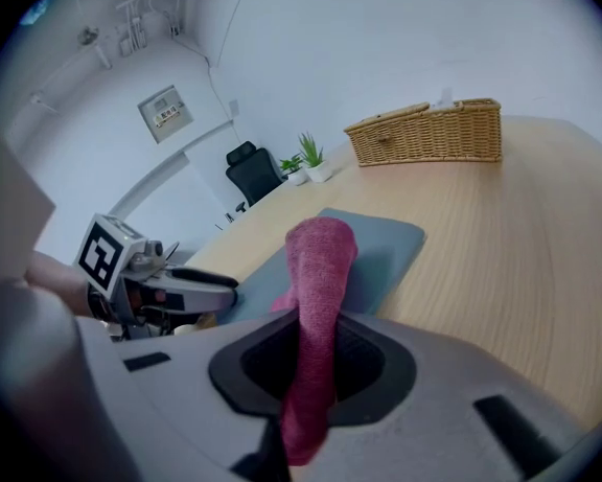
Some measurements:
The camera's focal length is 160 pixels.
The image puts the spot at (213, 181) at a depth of 1750 millimetres.
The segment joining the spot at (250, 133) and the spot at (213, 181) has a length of 745 millimetres.
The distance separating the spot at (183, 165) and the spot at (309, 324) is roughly 2229 millimetres.
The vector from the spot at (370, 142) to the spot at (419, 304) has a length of 330 millimetres.
